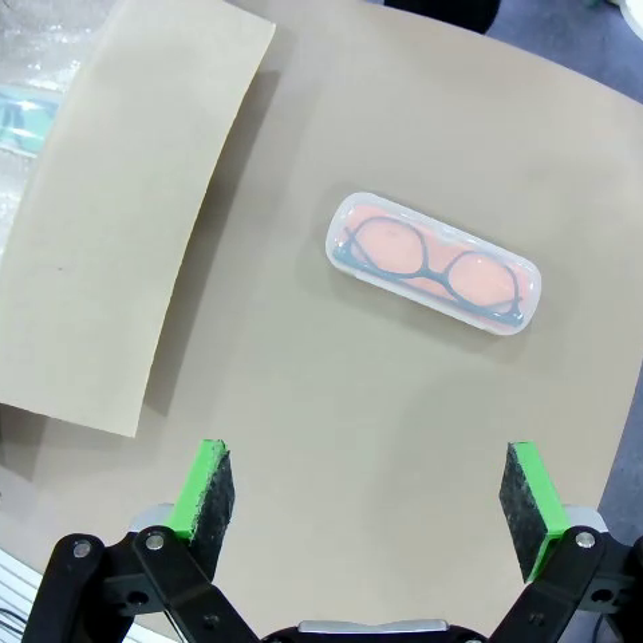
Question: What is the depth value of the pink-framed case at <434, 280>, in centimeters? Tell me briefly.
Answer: Measured from the camera, the pink-framed case at <434, 280> is 35.5 centimeters away.

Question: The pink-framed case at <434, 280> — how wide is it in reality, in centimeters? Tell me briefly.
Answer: The real width of the pink-framed case at <434, 280> is roughly 6.4 centimeters.

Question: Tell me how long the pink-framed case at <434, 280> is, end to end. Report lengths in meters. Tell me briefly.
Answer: Judging from the image, the pink-framed case at <434, 280> is about 0.167 meters long.

